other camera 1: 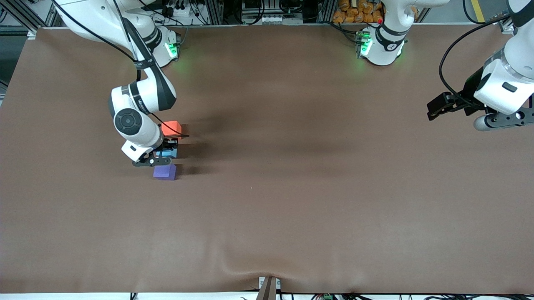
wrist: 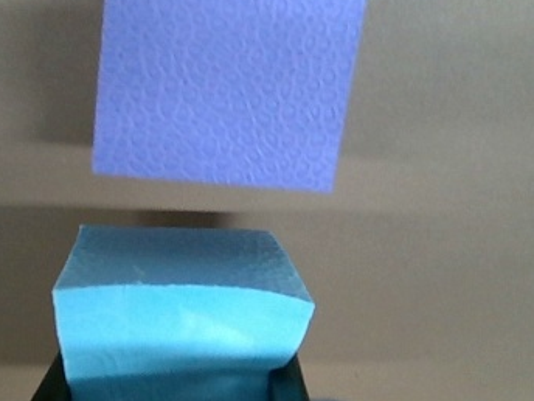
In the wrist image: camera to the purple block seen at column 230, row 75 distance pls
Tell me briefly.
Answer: 5.0 inches or so.
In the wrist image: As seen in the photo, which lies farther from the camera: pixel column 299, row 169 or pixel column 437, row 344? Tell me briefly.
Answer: Pixel column 437, row 344 is further away.
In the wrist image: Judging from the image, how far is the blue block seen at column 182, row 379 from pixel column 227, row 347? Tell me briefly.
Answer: About 0.5 inches apart.
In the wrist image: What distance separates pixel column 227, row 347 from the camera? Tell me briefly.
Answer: Looks like 5.3 inches.
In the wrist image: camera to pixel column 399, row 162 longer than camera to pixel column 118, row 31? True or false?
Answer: true
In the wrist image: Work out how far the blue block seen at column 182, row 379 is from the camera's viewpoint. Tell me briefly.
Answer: I'd estimate 5.4 inches.
